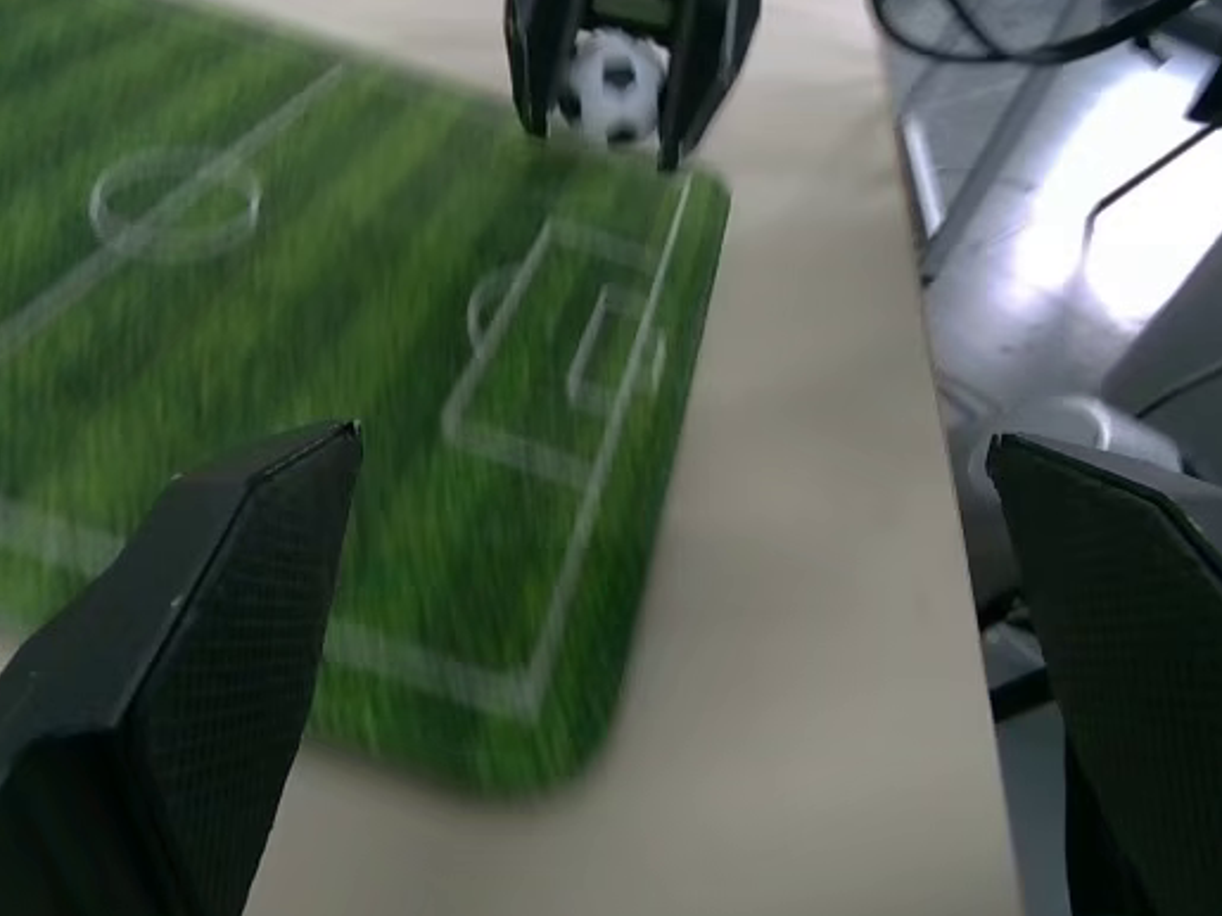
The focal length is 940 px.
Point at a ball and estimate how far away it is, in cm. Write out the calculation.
Position in the image: (611, 100)
Edges: (600, 141), (630, 36)
Size in pixels = √((630 - 600)² + (141 - 36)²) = 109 px
Real size ≈ 2.8 cm
Distance = focal length × real size / size in pixels = 940 × 2.8 / 109 = 24.1 cm
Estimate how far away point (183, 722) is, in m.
0.062
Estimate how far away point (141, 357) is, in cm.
17.4
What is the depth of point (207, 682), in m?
0.065
